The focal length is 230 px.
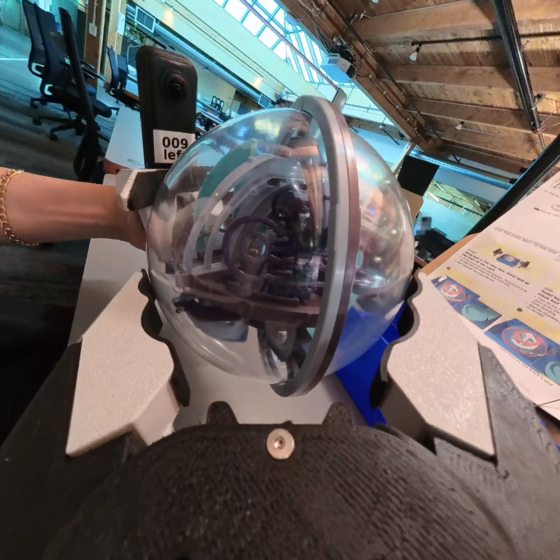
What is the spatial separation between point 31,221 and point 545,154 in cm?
113.0

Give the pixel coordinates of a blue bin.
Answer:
[363, 379]

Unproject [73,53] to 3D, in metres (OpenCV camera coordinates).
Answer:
(-0.715, -0.783, 0.812)

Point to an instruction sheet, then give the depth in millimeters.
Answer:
(500, 288), 430 millimeters

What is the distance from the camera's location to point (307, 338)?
95 mm

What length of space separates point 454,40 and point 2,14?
22.562 feet

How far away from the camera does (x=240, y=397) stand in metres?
0.256

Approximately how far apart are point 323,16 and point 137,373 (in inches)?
255.71

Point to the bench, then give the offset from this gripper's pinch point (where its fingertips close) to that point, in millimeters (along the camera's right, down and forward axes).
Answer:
(100, 272), offset (-233, 5, 152)

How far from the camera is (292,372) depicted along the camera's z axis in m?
0.100

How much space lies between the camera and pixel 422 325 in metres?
0.085

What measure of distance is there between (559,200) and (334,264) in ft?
2.201

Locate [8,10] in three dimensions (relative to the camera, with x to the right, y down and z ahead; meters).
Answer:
(-4.139, -4.099, 3.579)

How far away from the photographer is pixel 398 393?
0.210 feet

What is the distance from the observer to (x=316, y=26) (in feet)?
14.292

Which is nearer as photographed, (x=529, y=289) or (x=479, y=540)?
(x=479, y=540)

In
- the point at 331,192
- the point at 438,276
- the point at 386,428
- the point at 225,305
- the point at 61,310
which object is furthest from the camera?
the point at 438,276

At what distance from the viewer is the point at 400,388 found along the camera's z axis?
6.4cm

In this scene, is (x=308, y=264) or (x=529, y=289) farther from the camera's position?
(x=529, y=289)

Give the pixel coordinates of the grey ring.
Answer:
(336, 242)

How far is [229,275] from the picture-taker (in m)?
0.098
